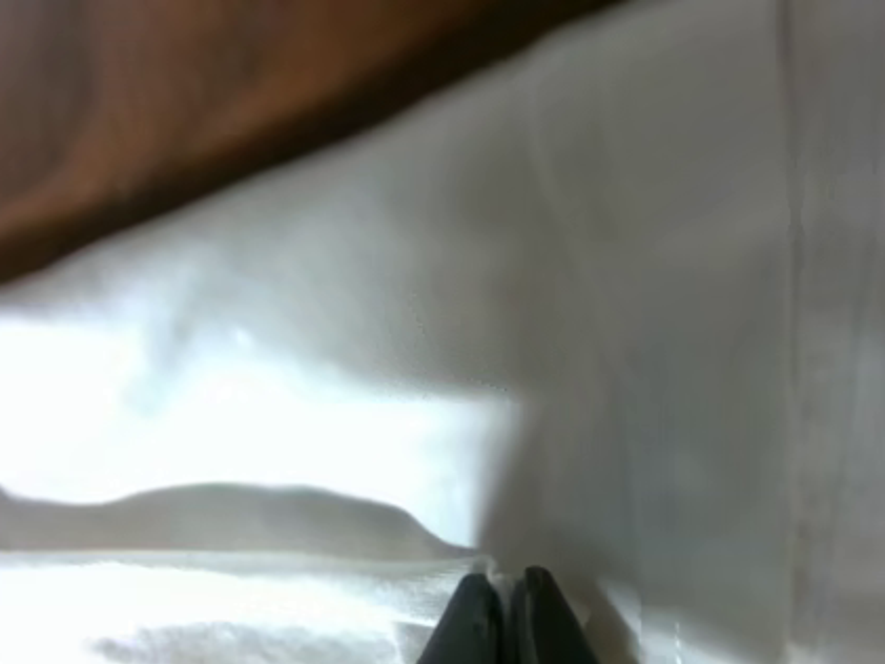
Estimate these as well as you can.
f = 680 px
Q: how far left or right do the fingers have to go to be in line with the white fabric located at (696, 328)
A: In the left-right direction, the white fabric located at (696, 328) is displaced from the claw by 2.2 centimeters to the right.
